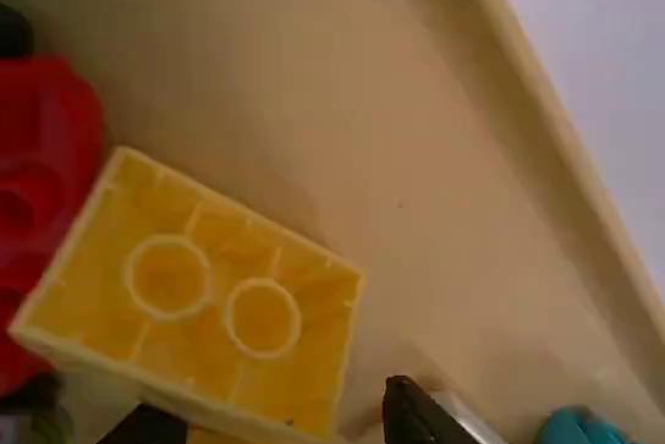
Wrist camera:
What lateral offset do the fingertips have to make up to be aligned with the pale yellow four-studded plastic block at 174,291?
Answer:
0.017 metres to the left.
